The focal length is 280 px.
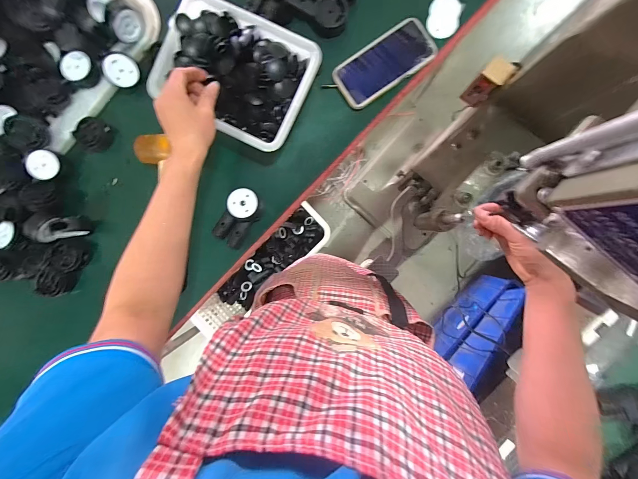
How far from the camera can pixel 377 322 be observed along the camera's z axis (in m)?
0.35

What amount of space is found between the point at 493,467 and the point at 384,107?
0.49 metres

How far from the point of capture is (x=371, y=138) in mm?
1381

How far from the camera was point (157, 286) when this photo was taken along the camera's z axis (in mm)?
362

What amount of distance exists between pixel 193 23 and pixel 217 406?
54.5cm

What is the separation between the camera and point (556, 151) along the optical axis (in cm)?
19.7

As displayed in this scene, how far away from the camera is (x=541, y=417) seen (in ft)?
1.08

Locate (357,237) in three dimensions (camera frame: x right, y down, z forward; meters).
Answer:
(0.195, -0.011, 1.397)

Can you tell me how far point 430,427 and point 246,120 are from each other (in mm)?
471

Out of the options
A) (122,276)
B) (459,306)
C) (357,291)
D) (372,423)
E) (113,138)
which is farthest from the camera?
(459,306)

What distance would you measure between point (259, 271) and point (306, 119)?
0.88m

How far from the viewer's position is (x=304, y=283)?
0.50m

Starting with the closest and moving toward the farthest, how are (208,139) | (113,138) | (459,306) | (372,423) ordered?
(372,423) < (208,139) < (113,138) < (459,306)

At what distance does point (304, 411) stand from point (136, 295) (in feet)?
0.87

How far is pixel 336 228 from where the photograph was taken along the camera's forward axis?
142.8 cm

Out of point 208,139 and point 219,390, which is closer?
point 219,390

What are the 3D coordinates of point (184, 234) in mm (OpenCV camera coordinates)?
(-192, -7, 396)

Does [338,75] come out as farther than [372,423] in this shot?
Yes

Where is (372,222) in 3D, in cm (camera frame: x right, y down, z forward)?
(26.0, -8.3, 133.5)

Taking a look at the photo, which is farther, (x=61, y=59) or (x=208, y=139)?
(x=61, y=59)

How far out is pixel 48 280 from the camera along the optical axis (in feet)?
1.65

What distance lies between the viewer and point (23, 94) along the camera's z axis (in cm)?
48.3

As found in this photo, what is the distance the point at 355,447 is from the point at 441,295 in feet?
4.47
